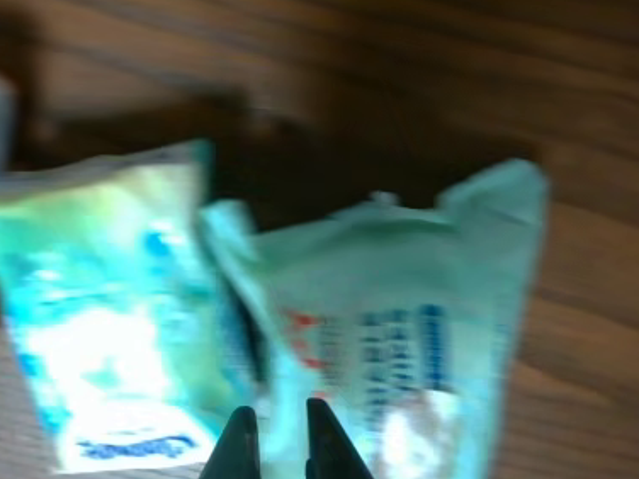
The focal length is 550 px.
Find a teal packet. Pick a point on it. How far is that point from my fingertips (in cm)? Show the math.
Where the fingertips would meet: at (264, 449), depth ≈ 9.5 cm
Teal packet: at (113, 298), depth ≈ 11.2 cm
Ahead = object depth - fingertip depth = 11.2 - 9.5 = 1.7 cm
Right of the fingertips ≈ -3.1 cm
Down from the fingertips ≈ -2.4 cm
Distance = √(ahead² + right² + down²) = √(1.7² + (-3.1)² + (-2.4)²) = 4.3 cm
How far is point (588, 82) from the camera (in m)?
0.13
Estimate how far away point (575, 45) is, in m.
0.12
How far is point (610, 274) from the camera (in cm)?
14.0
